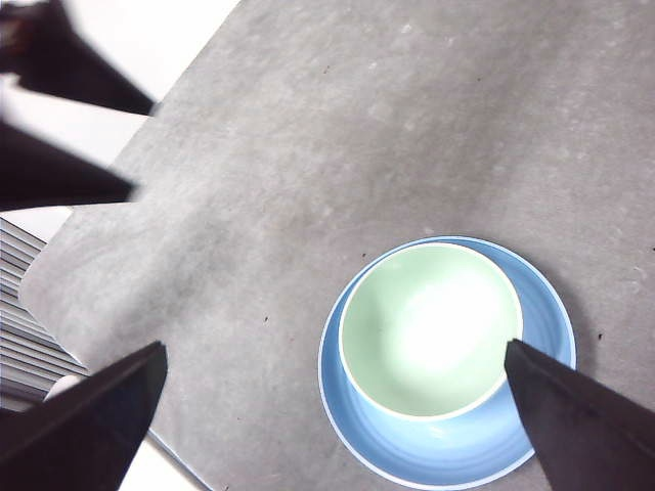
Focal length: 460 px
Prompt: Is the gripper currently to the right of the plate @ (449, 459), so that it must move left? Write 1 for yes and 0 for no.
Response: 0

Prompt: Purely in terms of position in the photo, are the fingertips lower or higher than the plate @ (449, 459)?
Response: The fingertips are higher in the photo.

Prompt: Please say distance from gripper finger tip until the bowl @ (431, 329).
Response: Estimated at 28.0 cm.

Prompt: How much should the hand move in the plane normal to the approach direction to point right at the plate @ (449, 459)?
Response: Move 8.1 cm to the right and 19.1 cm down.

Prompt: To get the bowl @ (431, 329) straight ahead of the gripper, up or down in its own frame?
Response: To aim directly at the bowl @ (431, 329), the end effector must shift, in its own frame, down.

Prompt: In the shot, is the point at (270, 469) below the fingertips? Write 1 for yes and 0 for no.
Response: 1.

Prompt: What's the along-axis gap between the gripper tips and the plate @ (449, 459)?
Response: Something like 14.8 cm.

